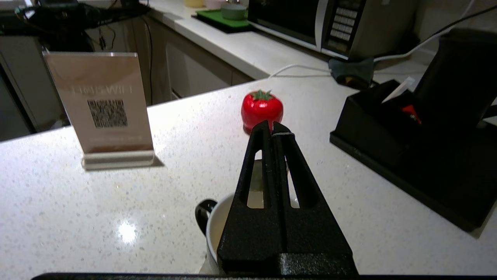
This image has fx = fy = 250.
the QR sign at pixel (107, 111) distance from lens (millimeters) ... 343
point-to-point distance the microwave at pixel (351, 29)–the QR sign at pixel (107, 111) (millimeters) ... 663
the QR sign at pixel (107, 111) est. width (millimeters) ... 44
